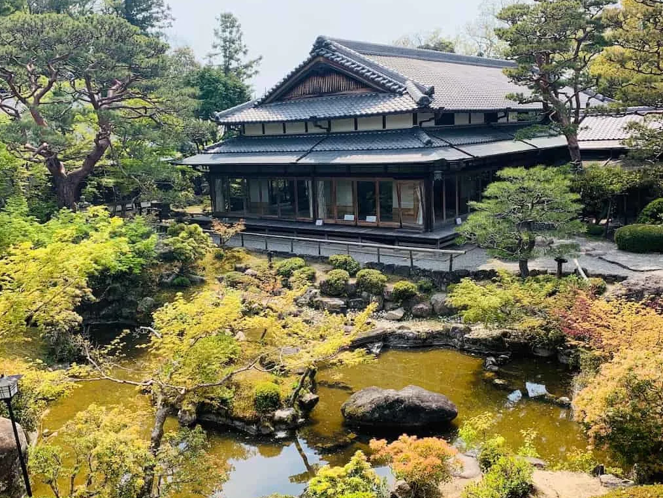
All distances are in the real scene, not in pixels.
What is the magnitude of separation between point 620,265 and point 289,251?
11521 millimetres

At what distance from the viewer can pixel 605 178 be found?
20.8 m

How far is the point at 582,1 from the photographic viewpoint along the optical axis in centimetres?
2127

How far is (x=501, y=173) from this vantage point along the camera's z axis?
17567mm

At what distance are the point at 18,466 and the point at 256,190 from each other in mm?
18749

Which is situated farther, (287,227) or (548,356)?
(287,227)

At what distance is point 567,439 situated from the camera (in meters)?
11.1

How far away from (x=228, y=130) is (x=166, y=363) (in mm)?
21155

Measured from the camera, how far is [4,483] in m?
9.02

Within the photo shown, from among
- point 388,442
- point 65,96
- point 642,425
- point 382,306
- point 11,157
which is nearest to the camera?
point 642,425

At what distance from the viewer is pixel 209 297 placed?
11.7 m

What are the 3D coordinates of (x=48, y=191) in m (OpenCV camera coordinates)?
(-12.57, -2.54, 24.36)

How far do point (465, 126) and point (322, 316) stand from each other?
12.0m

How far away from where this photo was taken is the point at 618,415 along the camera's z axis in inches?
322

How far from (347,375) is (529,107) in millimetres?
19726

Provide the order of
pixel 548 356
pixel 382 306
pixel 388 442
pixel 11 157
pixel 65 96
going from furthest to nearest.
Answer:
1. pixel 65 96
2. pixel 11 157
3. pixel 382 306
4. pixel 548 356
5. pixel 388 442

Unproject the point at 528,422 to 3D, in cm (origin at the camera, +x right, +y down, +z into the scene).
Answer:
(417, 369, 1183)

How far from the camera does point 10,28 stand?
2000 centimetres

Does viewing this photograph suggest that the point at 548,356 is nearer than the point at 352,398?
No

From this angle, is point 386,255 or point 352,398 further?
point 386,255

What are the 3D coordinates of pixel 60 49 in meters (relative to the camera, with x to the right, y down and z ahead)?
(-10.17, -7.46, 20.63)

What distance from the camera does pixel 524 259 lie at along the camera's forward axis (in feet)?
54.5

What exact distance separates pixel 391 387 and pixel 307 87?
16.6 metres
